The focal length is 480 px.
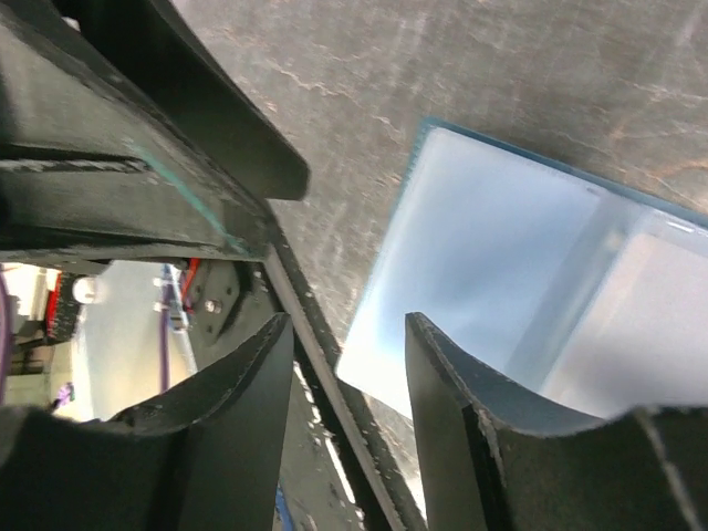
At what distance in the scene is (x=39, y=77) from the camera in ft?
0.352

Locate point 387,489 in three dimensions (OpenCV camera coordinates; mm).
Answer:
(15, 100, 213)

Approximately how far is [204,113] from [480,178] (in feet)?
0.309

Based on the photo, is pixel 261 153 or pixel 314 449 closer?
pixel 261 153

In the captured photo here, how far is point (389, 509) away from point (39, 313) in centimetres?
130.2

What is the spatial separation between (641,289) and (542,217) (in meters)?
0.035

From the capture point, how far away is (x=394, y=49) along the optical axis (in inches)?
8.88

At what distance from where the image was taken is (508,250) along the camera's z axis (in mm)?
157

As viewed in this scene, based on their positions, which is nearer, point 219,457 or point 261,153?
point 219,457

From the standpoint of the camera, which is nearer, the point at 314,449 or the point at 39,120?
the point at 39,120

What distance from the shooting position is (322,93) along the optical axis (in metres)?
0.271

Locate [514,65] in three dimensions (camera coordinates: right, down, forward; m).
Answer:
(0.058, -0.072, 0.173)

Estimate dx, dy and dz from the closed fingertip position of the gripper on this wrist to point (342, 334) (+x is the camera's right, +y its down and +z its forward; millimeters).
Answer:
(-4, 17, 92)

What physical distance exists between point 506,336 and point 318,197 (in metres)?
0.143

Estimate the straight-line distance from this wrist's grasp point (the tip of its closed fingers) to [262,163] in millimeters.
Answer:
61

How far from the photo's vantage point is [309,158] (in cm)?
27.7

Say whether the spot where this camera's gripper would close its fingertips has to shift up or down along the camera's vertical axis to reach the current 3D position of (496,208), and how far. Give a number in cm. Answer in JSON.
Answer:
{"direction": "up", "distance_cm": 3.7}

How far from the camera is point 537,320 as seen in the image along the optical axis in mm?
156

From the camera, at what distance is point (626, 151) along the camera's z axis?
140 mm

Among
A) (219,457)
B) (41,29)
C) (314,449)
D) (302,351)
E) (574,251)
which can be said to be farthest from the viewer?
(302,351)

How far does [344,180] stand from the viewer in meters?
0.248

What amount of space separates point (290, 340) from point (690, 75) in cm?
13.0

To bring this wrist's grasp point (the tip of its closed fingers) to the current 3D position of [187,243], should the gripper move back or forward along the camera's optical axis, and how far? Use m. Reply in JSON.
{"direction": "back", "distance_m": 0.024}

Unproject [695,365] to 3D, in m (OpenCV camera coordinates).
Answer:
(0.088, 0.026, 0.123)

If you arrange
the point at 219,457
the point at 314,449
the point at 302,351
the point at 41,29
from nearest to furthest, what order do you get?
the point at 219,457 → the point at 41,29 → the point at 314,449 → the point at 302,351

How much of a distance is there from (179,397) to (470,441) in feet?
0.158

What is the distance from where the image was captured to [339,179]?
25.3cm
